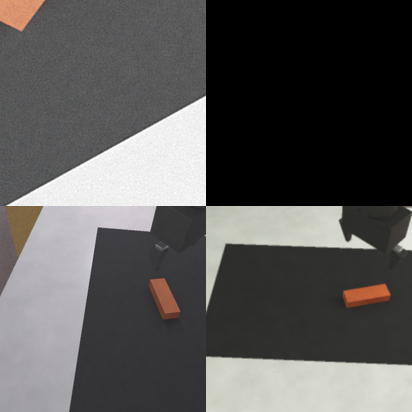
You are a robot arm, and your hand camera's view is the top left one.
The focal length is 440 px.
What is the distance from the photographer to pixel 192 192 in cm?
39.2

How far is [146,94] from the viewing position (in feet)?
0.981

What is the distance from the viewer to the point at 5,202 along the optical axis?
0.366 m

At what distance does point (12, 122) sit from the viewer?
29.8 centimetres
